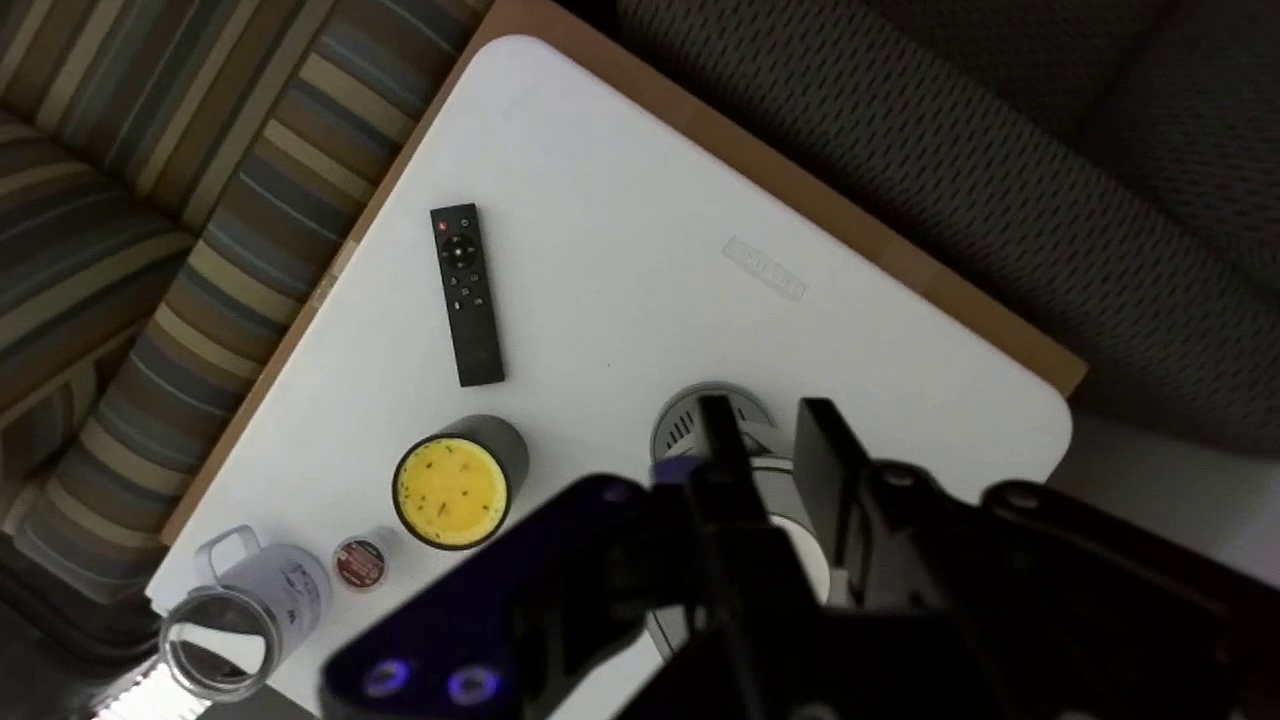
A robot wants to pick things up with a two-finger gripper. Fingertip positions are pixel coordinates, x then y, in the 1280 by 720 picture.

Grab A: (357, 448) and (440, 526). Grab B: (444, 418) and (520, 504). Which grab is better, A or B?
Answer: B

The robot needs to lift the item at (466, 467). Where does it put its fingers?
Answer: [[454, 417], [503, 520]]

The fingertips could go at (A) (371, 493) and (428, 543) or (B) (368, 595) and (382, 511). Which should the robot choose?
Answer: B

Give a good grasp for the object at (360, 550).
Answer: [[345, 524], [399, 581]]

